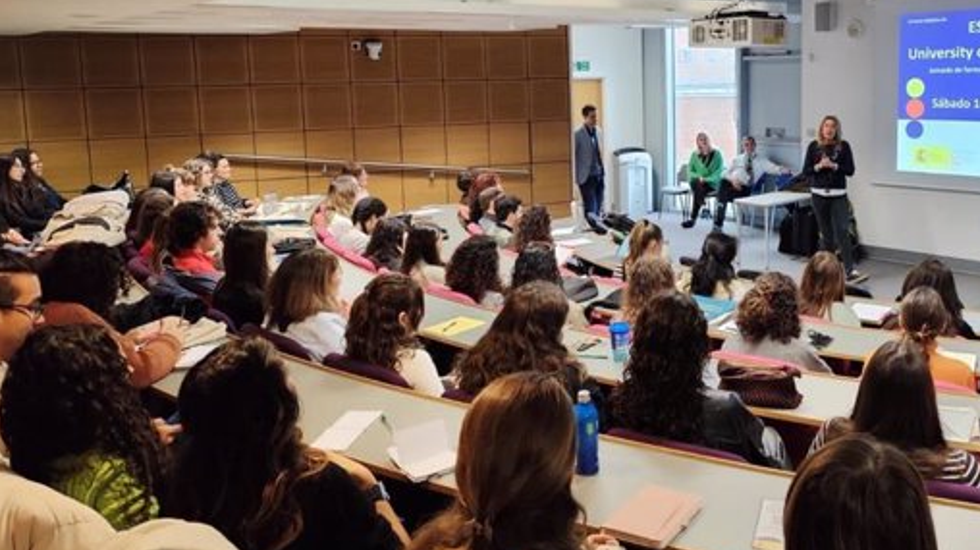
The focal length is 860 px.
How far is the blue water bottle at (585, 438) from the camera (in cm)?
237.9
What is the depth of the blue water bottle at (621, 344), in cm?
381.8
